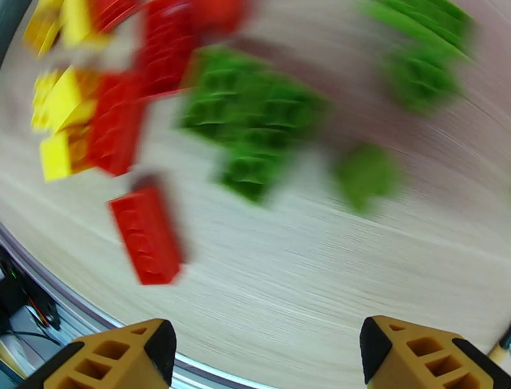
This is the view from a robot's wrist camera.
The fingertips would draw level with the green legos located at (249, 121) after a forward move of 7.2 centimetres.
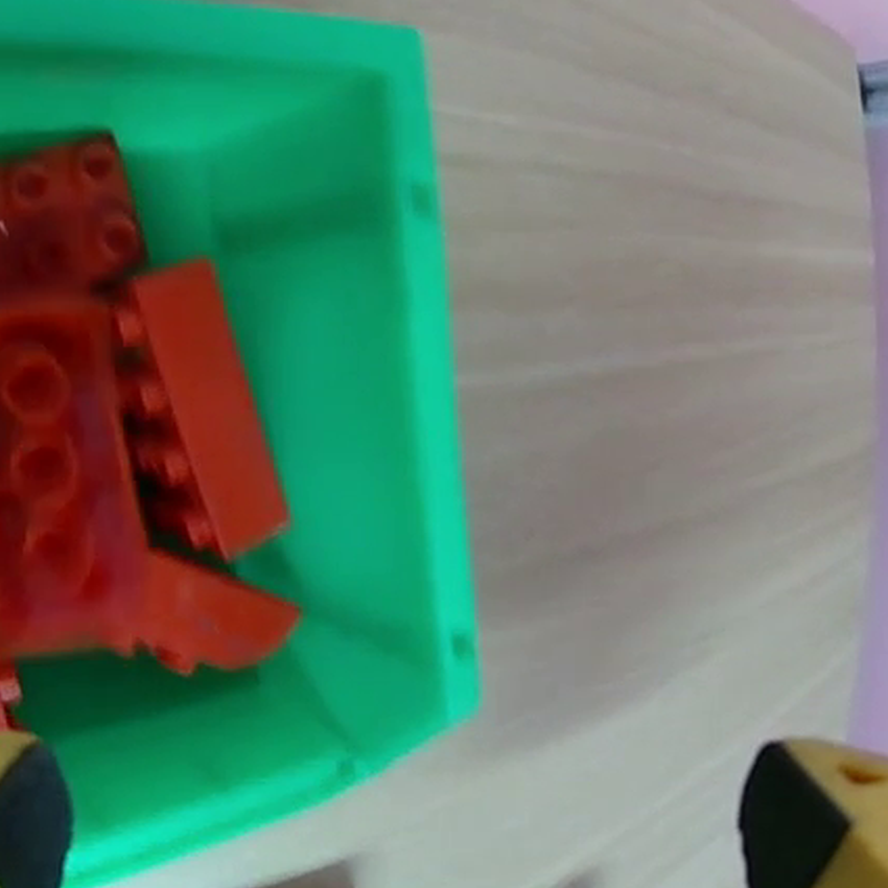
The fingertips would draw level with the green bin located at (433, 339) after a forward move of 9.4 centimetres.
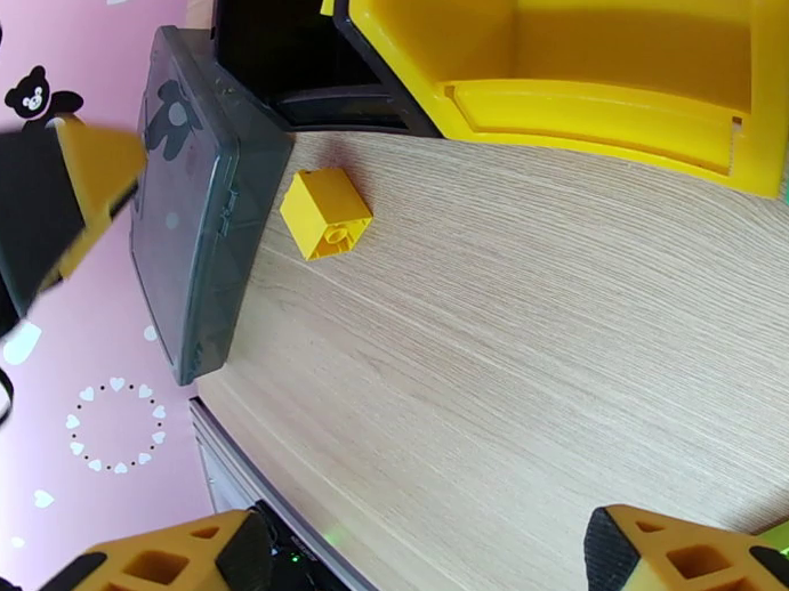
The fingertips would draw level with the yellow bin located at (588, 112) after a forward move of 7.5 centimetres.
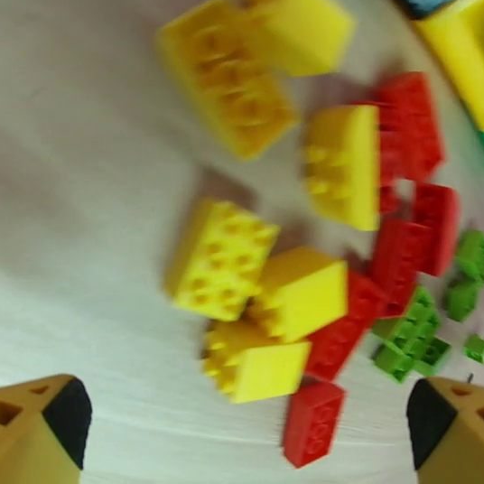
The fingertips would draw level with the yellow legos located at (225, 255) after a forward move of 7.6 centimetres.
